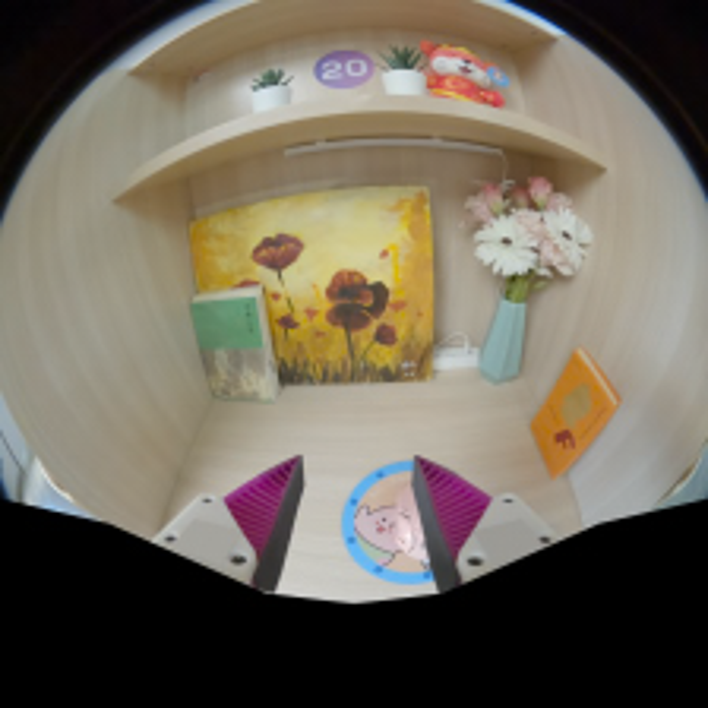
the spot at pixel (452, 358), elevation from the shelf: 2.5 centimeters
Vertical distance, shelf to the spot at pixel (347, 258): 26.8 centimeters
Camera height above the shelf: 42.2 centimeters
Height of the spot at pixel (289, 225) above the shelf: 34.0 centimeters
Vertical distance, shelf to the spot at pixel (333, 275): 23.8 centimeters
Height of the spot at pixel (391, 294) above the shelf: 19.7 centimeters
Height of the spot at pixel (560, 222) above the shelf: 37.4 centimeters
